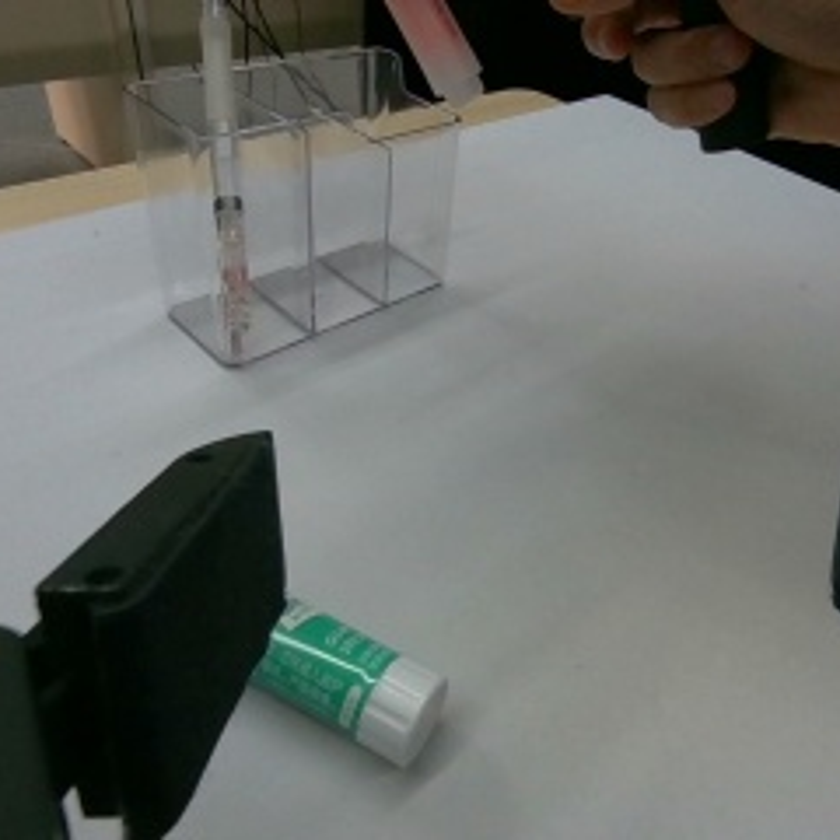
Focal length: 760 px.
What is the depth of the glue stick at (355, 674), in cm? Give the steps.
Real size ≈ 2.5 cm
Edge pixels: (326, 727), (375, 641)
Size in pixels = √((375 − 326)² + (727 − 641)²) = 99 px
Depth = focal length × real size / size in pixels = 760 × 2.5 / 99 = 19.2 cm
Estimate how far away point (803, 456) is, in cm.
32.6
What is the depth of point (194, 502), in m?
0.077
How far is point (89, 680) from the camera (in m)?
0.063
